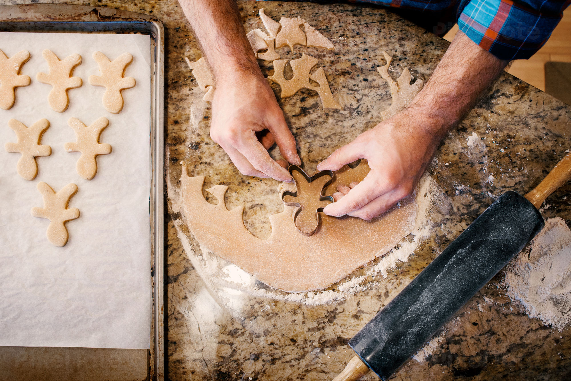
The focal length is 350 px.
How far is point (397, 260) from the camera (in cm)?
44.2
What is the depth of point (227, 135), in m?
0.42
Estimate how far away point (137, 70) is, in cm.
50.2
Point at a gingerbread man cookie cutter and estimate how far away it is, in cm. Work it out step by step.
Location: (307, 198)
Edges: (305, 234), (309, 175)
Apparent size = √((309 - 305)² + (234 - 175)²) = 59 px
Real size ≈ 7.5 cm
Depth = focal length × real size / apparent size = 350 × 7.5 / 59 = 44.5 cm
